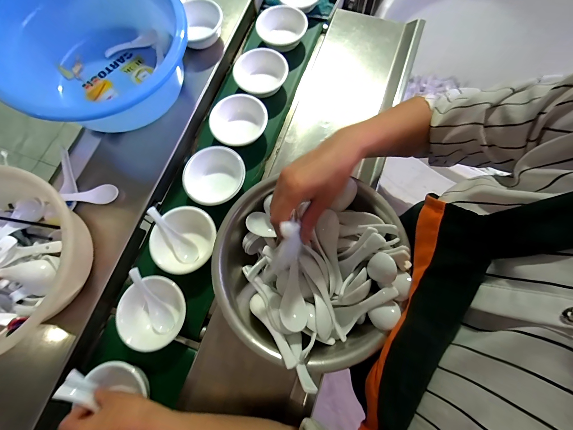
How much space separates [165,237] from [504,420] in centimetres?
45.9

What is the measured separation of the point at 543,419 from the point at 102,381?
1.699 feet

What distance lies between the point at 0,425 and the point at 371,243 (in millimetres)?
676

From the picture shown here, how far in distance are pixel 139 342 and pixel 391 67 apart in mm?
745

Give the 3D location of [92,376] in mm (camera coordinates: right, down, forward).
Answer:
(-302, 252, 378)

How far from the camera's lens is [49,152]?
1.480 metres

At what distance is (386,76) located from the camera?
0.595m

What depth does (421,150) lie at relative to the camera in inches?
14.17

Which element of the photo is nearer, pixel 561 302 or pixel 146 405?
pixel 561 302

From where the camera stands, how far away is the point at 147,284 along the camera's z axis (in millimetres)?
407

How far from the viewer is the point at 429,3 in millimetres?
888

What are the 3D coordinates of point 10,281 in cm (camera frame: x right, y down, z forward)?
(-42.0, 10.2, 37.0)

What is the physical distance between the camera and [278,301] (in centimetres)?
32.0

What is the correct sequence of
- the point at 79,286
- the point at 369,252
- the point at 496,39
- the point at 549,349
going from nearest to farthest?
1. the point at 549,349
2. the point at 369,252
3. the point at 79,286
4. the point at 496,39

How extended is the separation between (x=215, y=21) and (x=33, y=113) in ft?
1.237

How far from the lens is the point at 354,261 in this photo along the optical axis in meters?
0.319

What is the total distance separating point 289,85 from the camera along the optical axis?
547 millimetres

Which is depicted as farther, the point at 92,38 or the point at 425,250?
the point at 92,38

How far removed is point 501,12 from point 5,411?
176.1 centimetres

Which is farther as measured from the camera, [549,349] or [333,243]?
[333,243]

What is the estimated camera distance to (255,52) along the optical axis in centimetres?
51.8

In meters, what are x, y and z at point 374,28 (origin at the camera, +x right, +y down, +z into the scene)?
(0.192, -0.406, 0.528)

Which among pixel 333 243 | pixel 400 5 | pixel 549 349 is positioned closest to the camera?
pixel 549 349
